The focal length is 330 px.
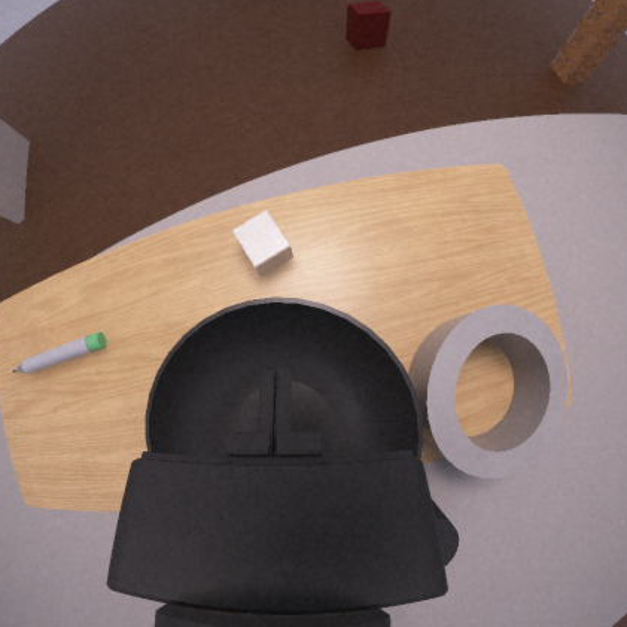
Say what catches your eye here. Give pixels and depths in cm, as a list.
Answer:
- marker (63, 353): 21.9 cm
- block (264, 243): 21.5 cm
- bowl (326, 382): 22.2 cm

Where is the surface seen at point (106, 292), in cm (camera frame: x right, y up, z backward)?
(-17.7, 2.0, -24.0)

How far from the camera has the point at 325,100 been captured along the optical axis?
113.5 centimetres

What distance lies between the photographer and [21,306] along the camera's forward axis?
24.2 cm

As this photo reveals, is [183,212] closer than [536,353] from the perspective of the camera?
No

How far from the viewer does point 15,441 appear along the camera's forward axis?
0.727 feet

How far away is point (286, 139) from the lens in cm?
110.8

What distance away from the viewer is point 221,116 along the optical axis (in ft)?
3.722

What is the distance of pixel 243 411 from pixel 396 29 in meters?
1.913

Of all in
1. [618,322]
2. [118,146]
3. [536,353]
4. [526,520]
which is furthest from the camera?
[118,146]

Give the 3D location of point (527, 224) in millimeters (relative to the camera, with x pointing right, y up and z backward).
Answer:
(192, 82, -242)

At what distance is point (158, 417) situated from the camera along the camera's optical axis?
0.185 meters

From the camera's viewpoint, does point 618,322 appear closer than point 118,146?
Yes

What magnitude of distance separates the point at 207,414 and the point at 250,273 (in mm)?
108

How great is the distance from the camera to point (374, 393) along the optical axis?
206mm

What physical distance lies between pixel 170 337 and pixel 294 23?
1.828 m

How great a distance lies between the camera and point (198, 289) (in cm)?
23.9

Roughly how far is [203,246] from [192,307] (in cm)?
4.9
